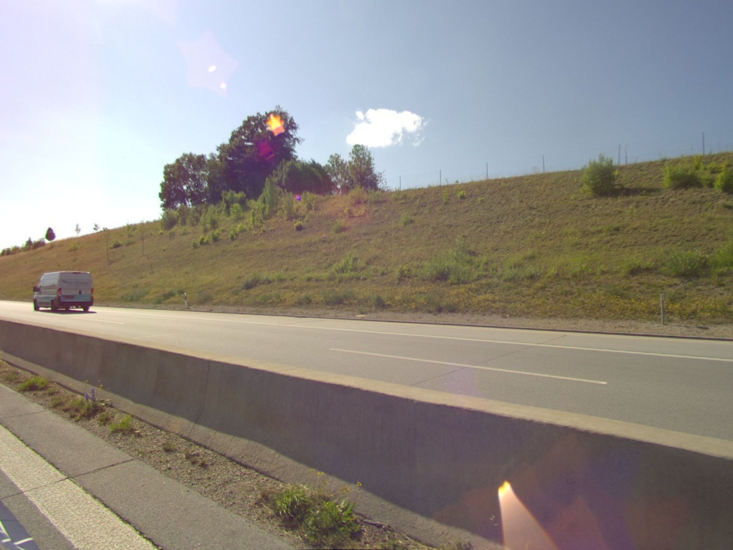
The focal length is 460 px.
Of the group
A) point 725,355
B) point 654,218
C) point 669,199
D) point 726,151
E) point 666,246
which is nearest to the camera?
point 725,355

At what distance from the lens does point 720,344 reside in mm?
10988

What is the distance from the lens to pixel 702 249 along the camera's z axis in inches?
705

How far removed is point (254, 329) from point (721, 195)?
890 inches

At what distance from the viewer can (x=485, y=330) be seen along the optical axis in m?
14.8

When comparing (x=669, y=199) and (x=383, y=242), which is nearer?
(x=669, y=199)

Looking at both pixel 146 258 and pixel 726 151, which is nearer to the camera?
pixel 726 151

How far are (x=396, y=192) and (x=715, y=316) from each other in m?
33.4

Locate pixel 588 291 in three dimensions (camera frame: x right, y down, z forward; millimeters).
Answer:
(8586, 629, 18102)

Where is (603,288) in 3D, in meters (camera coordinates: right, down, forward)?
(9.12, 0.51, 18.03)

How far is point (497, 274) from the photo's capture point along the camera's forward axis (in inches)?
859

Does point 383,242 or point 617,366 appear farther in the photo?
point 383,242

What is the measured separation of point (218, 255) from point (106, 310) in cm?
2095

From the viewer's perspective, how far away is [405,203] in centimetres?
4253

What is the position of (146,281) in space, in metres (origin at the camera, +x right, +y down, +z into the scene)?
(-22.47, 0.68, 45.71)

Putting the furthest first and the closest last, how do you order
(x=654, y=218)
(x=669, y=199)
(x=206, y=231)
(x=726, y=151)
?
(x=206, y=231), (x=726, y=151), (x=669, y=199), (x=654, y=218)

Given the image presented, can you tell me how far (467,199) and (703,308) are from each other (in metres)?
23.2

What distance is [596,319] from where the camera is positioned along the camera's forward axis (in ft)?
52.6

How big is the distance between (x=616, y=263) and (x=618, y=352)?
1052 cm

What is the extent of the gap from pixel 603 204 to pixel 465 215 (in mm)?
9105

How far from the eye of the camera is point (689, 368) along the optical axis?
27.3 ft

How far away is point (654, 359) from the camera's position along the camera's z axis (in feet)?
30.0

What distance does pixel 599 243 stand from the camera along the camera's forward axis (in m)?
21.9
